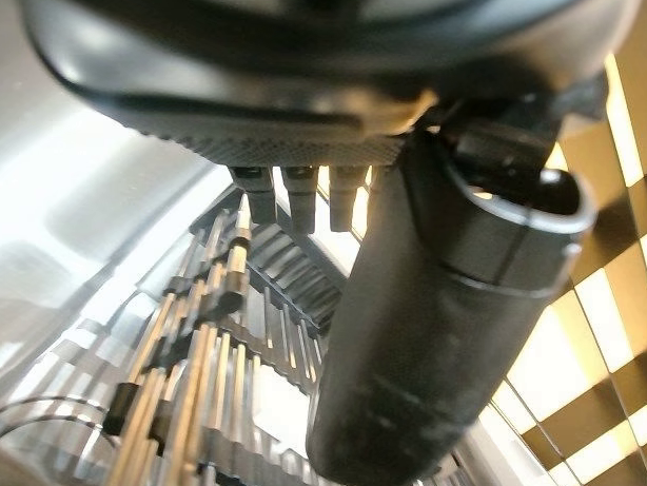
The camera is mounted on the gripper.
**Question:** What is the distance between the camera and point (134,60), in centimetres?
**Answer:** Approx. 4.8cm

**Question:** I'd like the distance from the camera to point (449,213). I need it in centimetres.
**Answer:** Approx. 4.6cm

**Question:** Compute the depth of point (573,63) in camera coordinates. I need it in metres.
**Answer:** Approx. 0.047m

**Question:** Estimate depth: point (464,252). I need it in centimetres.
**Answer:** Approx. 4.6cm

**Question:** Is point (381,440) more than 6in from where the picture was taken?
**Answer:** No

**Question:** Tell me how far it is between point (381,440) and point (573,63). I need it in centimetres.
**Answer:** Approx. 7.5cm

